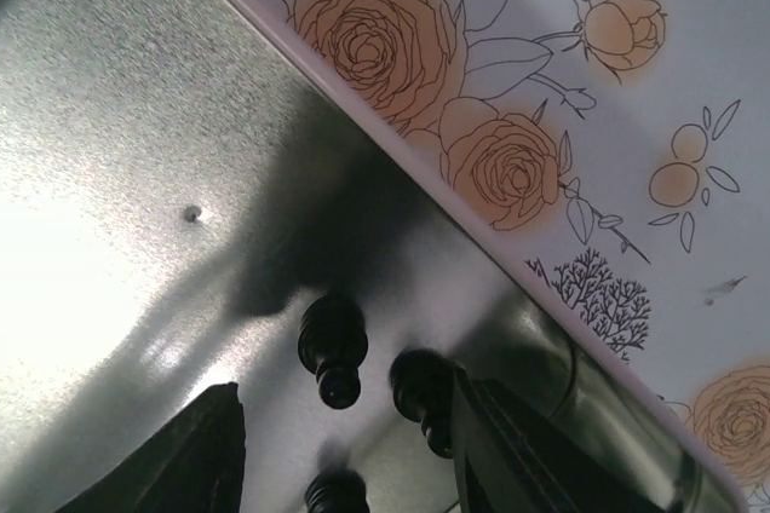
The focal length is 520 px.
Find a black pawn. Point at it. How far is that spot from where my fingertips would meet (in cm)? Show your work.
Where the fingertips would meet: pixel (359, 412), depth ≈ 9.5 cm
Black pawn: pixel (333, 340), depth ≈ 11.4 cm
Ahead = object depth - fingertip depth = 11.4 - 9.5 = 1.9 cm
Right of the fingertips ≈ -0.5 cm
Down from the fingertips ≈ -0.9 cm
Straight-line distance = √(ahead² + right² + down²) = √(1.9² + (-0.5)² + (-0.9)²) = 2.2 cm
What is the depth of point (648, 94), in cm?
11.8
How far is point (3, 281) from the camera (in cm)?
11.3
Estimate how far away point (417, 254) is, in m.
0.12
